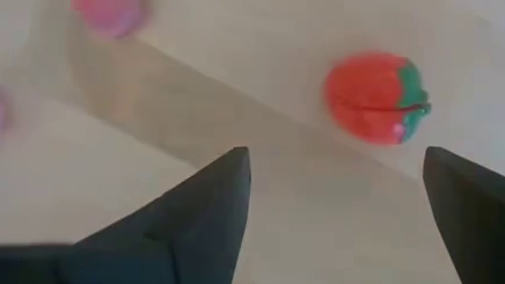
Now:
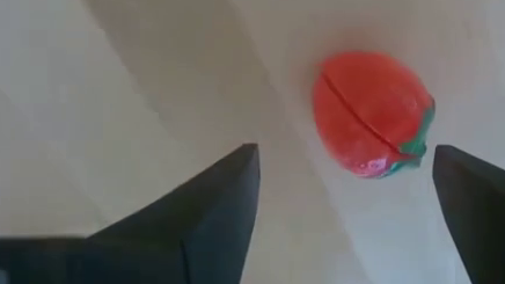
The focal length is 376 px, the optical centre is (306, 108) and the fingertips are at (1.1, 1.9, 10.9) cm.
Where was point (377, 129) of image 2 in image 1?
[377, 105]
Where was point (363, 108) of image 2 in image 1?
[361, 98]
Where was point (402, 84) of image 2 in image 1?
[377, 64]
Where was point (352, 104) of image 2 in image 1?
[356, 102]
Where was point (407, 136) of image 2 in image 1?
[400, 95]
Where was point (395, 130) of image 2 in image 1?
[390, 97]
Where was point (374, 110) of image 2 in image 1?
[369, 94]
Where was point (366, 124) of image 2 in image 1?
[369, 107]
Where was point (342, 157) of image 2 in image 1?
[373, 139]
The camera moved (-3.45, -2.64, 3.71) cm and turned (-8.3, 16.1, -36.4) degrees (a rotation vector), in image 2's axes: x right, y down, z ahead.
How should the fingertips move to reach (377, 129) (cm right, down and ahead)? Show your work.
Same point in image 1: (377, 105)
Lens distortion: small
Corrected for the turn = (377, 105) rotated by (8.3, -16.1, 36.4) degrees = (282, 64)
Disparity in x = 282 − 377 = -95 px
Pixels from centre = 282 − 306 = -24 px
Depth = (focal length × move right − pixels from centre × move ahead) ÷ disparity = (376 × (-3.45) − (-24) × 3.71) ÷ (-95) = (-1297.2 − (-89.04)) ÷ (-95) = -1208.16 ÷ (-95) = 12.7 cm
Right of the camera = (x − centre x) × depth ÷ focal length = (377 − 306) × 12.7 ÷ 376 = 2.4 cm
Down from the camera = (y − centre y) × depth ÷ focal length = (129 − 108) × 12.7 ÷ 376 = 0.7 cm
From the fingertips = (right, down, depth) − fingertips = (2.4, 0.7, 12.7) − (1.1, 1.9, 10.9) = (1.3, -1.2, 1.8) cm
Would the fingertips close on that exact spot? no
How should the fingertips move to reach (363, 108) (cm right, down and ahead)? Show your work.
Same point in image 1: (361, 98)
Lens distortion: small
Corrected for the turn = (361, 98) rotated by (8.3, -16.1, 36.4) degrees = (274, 49)
Disparity in x = 274 − 363 = -89 px
Pixels from centre = 274 − 306 = -32 px
Depth = (focal length × move right − pixels from centre × move ahead) ÷ disparity = (376 × (-3.45) − (-32) × 3.71) ÷ (-89) = (-1297.2 − (-118.72)) ÷ (-89) = -1178.48 ÷ (-89) = 13.2 cm
Right of the camera = (x − centre x) × depth ÷ focal length = (363 − 306) × 13.2 ÷ 376 = 2.0 cm
Down from the camera = (y − centre y) × depth ÷ focal length = (108 − 108) × 13.2 ÷ 376 = 0.0 cm
From the fingertips = (right, down, depth) − fingertips = (2.0, 0.0, 13.2) − (1.1, 1.9, 10.9) = (0.9, -1.9, 2.3) cm
Would the fingertips close on that exact spot? no
